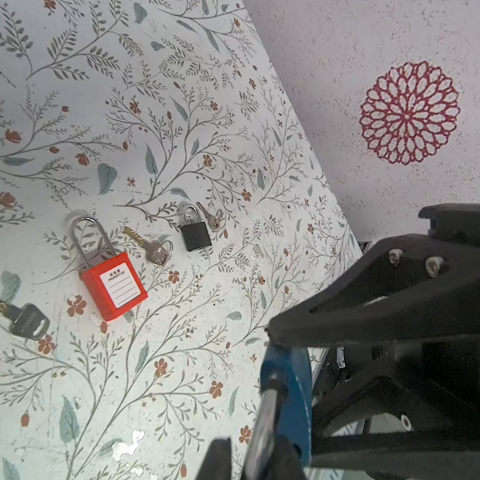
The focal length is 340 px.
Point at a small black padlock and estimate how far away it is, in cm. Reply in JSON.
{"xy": [195, 234], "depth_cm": 39.4}
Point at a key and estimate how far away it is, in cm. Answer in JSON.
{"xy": [31, 324], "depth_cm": 26.2}
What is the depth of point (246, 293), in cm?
44.6
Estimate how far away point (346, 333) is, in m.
0.113
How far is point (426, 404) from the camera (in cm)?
13.2
